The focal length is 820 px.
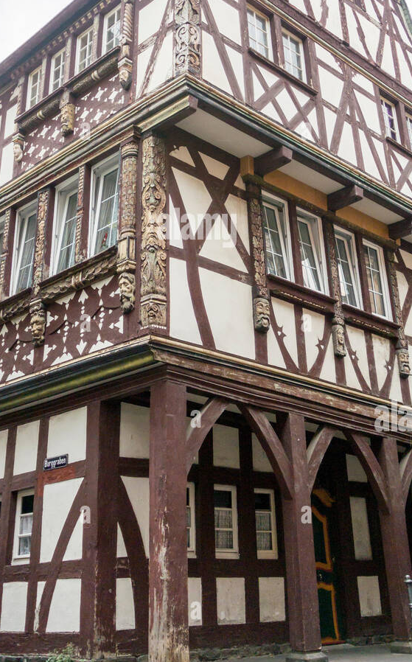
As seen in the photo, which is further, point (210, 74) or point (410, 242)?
point (410, 242)

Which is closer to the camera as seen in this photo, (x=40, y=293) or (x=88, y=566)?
(x=88, y=566)

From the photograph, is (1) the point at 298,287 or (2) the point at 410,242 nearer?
(1) the point at 298,287

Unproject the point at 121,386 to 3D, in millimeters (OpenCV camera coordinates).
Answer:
(-990, 643, 9648)

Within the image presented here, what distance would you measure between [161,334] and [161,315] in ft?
0.81

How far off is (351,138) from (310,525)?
6195 millimetres

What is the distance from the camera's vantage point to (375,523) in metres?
14.2

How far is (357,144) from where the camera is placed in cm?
1316

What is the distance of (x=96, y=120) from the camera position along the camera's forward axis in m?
11.4

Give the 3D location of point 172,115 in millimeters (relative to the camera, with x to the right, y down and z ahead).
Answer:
(-414, -2635, 9849)

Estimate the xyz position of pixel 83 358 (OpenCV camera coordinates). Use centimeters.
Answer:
(-148, 33, 999)

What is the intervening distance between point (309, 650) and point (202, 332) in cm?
387

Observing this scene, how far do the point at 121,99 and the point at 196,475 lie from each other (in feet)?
17.1

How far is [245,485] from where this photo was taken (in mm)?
11864

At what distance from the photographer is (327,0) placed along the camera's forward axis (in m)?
13.8

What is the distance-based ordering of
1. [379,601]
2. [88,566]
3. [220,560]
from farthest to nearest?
1. [379,601]
2. [220,560]
3. [88,566]

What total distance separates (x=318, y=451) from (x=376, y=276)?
12.4 ft

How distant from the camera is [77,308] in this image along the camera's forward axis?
1050cm

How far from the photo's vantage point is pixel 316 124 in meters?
12.3

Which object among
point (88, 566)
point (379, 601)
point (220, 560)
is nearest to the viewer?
point (88, 566)

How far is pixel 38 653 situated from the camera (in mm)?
9914

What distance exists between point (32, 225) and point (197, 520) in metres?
5.12

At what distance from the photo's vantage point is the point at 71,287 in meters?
10.6
